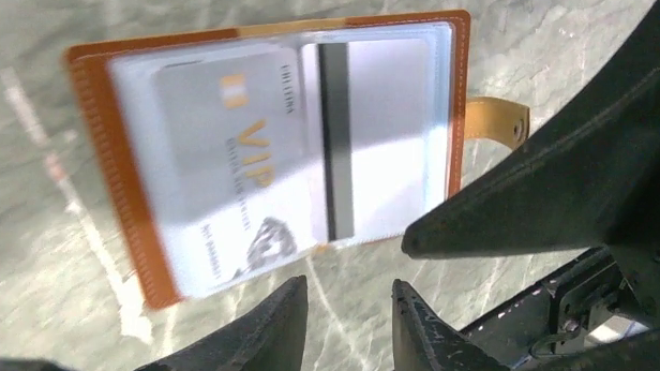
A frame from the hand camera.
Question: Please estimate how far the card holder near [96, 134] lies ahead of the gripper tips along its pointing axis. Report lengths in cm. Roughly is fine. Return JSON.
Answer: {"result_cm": 4}

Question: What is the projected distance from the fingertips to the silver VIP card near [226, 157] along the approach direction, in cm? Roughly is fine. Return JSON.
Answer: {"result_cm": 5}

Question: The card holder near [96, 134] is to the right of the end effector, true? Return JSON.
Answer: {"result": false}

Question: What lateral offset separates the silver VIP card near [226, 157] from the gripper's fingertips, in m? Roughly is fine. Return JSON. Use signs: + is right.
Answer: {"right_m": -0.05}

